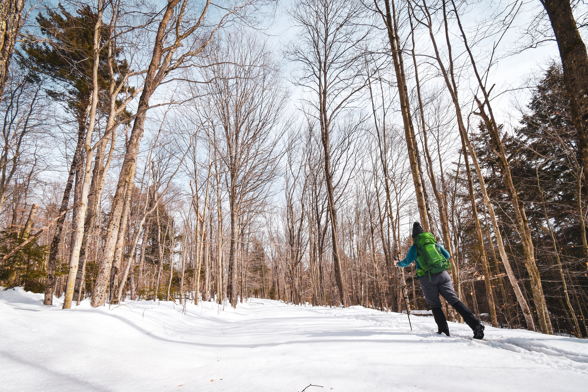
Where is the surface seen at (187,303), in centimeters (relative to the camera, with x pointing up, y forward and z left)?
(-549, 1197, 542)

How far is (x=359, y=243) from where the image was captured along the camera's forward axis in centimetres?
1903

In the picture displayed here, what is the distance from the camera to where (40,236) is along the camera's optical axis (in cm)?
492

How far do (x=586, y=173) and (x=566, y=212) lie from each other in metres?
11.5

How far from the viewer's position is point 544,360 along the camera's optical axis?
194cm

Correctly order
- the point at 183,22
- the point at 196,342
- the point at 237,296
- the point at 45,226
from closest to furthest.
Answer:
the point at 196,342, the point at 45,226, the point at 183,22, the point at 237,296

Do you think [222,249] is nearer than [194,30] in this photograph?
No

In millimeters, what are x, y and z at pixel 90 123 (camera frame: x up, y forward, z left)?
(1467, 4746, 4122)

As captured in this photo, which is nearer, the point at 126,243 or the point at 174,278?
the point at 126,243

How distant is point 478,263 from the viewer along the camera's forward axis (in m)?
12.7

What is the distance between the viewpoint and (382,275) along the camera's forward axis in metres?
16.8

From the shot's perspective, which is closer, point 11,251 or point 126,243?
point 11,251

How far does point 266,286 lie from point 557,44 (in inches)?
1844

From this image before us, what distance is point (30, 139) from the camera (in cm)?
1071

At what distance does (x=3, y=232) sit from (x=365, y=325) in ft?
33.0

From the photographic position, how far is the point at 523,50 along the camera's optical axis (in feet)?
14.5

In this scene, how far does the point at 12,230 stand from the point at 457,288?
11.5 metres

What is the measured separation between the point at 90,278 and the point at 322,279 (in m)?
13.2

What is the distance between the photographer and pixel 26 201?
1362 centimetres

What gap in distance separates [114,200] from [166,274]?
22368 millimetres

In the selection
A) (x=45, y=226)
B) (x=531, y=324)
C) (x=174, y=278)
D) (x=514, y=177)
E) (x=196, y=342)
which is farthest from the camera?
(x=174, y=278)

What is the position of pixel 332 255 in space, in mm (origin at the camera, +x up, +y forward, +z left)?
(-2698, 10625, -1765)

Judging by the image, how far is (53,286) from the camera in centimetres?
694
